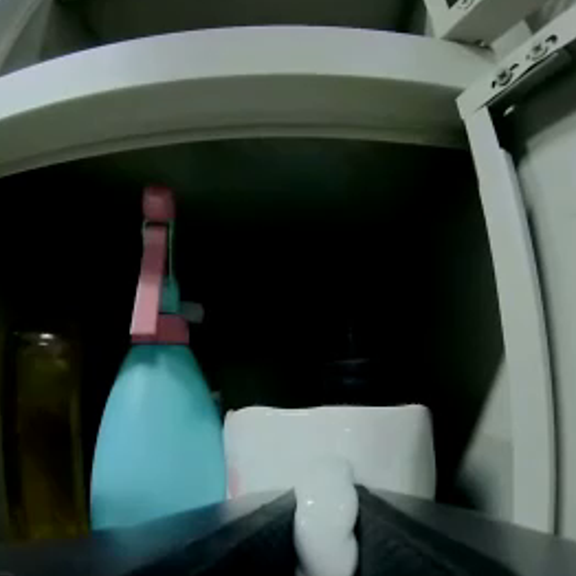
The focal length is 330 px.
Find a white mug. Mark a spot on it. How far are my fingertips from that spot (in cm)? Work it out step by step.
Where the fingertips would meet: pixel (308, 479), depth ~ 10.7 cm
White mug: pixel (385, 442), depth ~ 12.2 cm
Ahead = object depth - fingertip depth = 12.2 - 10.7 = 1.5 cm
Right of the fingertips ~ 2.9 cm
Down from the fingertips ~ -0.7 cm
Straight-line distance = sqrt(ahead**2 + right**2 + down**2) = sqrt(1.5**2 + 2.9**2 + (-0.7)**2) = 3.3 cm
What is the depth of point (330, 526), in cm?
10.2
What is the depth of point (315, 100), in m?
0.105
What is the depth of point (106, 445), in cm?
13.2
